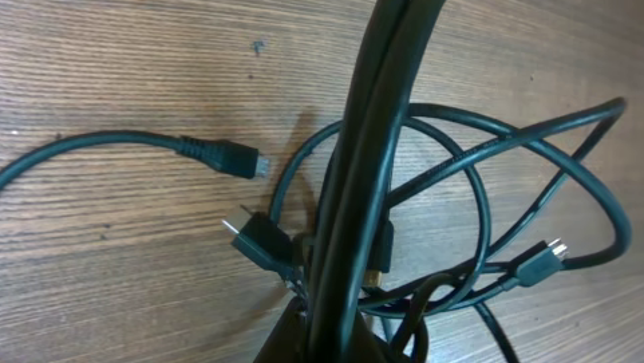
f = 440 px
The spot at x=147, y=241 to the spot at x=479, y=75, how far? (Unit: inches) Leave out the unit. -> 9.7
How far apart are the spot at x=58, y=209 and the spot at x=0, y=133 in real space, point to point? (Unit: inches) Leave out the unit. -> 1.4
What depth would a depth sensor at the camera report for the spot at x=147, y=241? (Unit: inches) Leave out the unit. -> 7.8
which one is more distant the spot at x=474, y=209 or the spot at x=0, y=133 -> spot at x=474, y=209
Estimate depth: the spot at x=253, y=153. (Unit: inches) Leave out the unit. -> 8.6
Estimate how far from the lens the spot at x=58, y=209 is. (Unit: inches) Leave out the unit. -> 7.0
